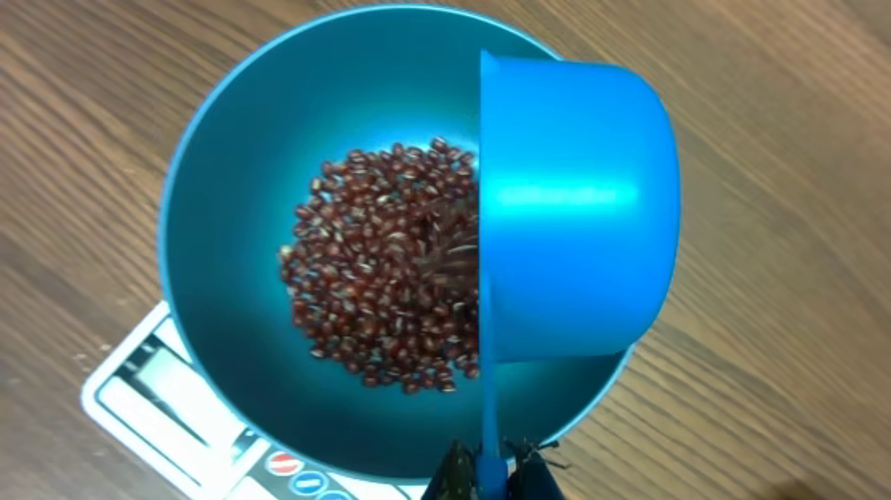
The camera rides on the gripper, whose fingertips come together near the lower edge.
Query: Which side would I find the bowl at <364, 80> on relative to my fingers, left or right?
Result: left
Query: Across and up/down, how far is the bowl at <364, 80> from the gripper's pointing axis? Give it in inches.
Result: left by 2.4 / up by 2.3
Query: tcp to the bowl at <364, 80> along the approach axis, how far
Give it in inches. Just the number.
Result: 6.2
